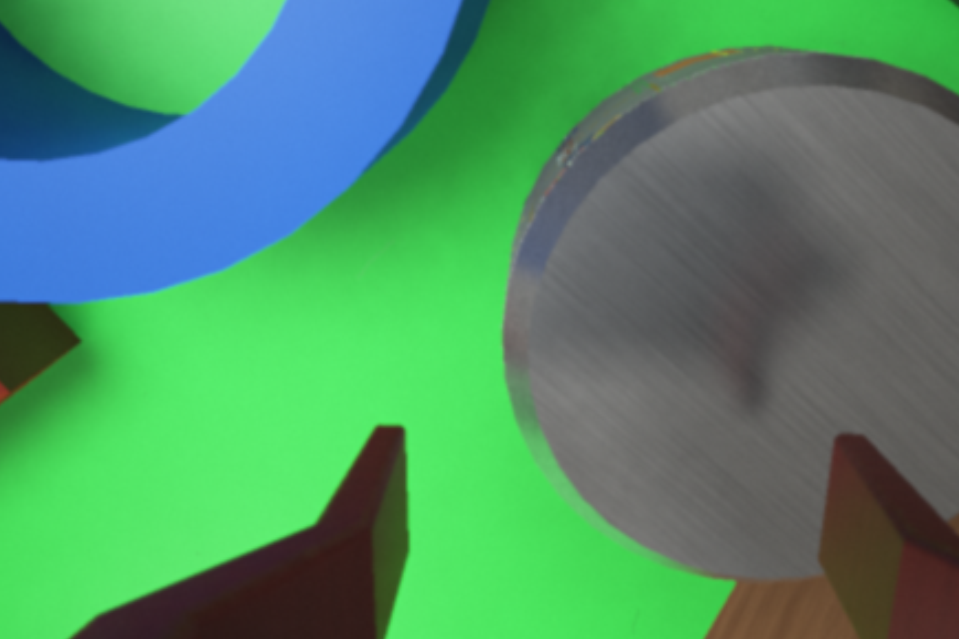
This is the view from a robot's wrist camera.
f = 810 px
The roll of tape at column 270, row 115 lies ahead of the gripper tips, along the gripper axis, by 0.7 centimetres.
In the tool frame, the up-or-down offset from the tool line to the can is 1.9 centimetres up.
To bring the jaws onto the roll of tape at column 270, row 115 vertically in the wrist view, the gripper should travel 4.6 centimetres up.
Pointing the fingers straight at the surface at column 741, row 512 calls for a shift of 2.1 centimetres right and 1.6 centimetres down.
